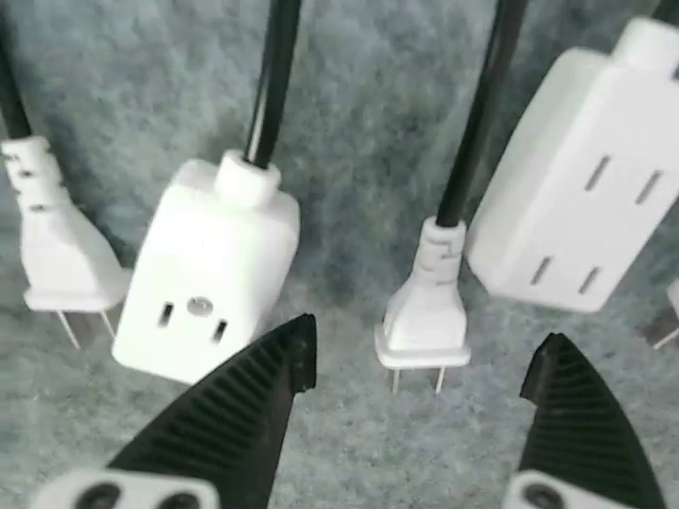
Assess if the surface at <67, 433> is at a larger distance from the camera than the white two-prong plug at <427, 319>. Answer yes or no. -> Yes.
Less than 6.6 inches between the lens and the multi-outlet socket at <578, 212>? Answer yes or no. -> Yes.
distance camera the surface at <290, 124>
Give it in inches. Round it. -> 4 inches.
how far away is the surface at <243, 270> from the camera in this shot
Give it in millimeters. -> 108 millimeters.
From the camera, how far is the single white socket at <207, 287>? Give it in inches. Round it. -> 4 inches.
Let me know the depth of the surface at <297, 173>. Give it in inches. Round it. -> 5 inches.
